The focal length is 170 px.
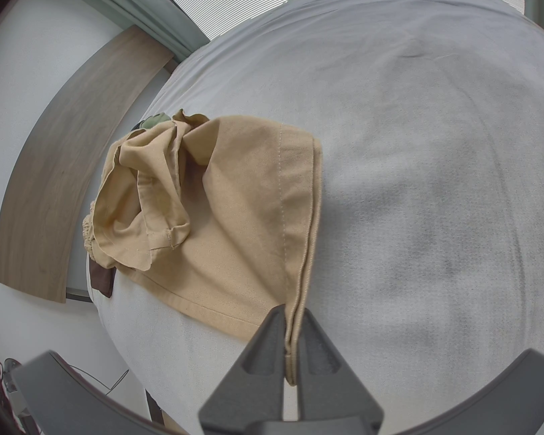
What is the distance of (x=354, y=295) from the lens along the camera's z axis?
3.57 inches

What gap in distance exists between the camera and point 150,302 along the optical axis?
19.3 centimetres

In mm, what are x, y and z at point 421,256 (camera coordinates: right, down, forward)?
(85, 22, 77)

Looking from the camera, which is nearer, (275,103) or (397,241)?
(397,241)

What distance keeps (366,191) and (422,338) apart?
3.80 inches

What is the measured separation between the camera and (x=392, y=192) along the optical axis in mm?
95

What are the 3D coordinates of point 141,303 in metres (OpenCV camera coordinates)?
(-0.192, 0.124, 0.206)

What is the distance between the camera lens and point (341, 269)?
0.327 ft

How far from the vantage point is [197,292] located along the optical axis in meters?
0.14

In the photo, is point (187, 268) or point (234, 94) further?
point (234, 94)

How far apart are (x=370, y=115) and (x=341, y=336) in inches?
6.47

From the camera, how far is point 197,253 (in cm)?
14.8

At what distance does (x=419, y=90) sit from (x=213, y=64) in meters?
0.53

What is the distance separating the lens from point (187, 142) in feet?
0.48

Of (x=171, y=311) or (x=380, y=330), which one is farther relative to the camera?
(x=171, y=311)

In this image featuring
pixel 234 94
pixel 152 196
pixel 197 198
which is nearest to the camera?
pixel 152 196

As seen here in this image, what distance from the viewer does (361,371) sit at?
0.07 metres

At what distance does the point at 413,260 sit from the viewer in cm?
7.9

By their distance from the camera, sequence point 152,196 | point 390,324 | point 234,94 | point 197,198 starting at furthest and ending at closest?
point 234,94, point 197,198, point 152,196, point 390,324

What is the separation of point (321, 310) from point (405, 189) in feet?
0.31

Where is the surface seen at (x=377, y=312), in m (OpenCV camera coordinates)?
(0.059, 0.055, 0.081)

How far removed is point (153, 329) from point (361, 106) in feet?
1.12

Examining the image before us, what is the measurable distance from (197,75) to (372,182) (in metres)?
0.59
